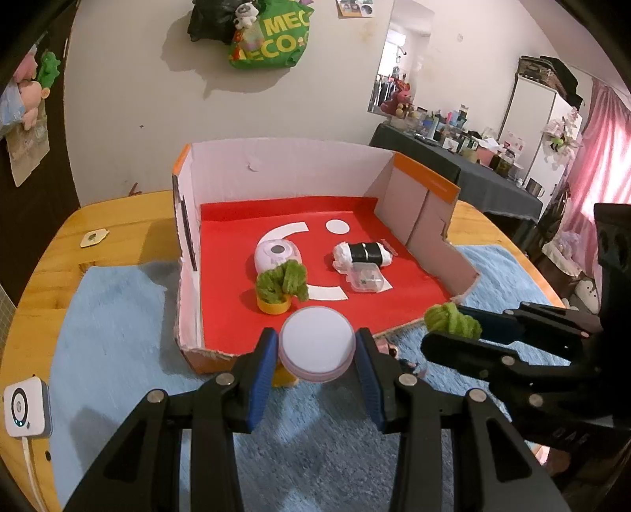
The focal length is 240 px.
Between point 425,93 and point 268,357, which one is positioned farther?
point 425,93

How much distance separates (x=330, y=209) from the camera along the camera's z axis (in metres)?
0.337

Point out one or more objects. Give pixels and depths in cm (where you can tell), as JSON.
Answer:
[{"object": "clear plastic case", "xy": [367, 279]}, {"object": "black-and-white roll", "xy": [363, 254], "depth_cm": 25.1}, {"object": "yellow cup", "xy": [273, 307], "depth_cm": 19.2}, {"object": "cardboard box", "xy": [204, 357], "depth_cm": 13.0}, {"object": "round white lidded jar", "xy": [316, 346], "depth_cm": 11.0}, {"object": "wooden table", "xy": [118, 224], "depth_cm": 27.0}]

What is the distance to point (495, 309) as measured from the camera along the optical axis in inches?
10.10

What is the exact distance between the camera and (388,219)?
34.5cm

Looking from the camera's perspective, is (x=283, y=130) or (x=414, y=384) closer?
(x=414, y=384)

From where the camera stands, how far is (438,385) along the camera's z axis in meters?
0.177

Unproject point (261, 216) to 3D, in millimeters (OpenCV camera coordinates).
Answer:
(-71, -74, 305)

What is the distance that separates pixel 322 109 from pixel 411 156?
1.732ft

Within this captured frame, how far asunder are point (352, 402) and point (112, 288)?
25.6cm

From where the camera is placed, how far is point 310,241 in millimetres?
289

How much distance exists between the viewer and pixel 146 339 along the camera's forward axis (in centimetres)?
16.2

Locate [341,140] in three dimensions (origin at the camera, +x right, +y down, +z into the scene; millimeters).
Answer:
(145, -755, 1219)

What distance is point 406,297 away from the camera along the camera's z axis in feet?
0.776

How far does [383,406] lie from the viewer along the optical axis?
0.222 feet

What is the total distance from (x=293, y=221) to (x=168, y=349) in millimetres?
218

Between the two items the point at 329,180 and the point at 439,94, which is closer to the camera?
the point at 329,180

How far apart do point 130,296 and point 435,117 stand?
1523 millimetres
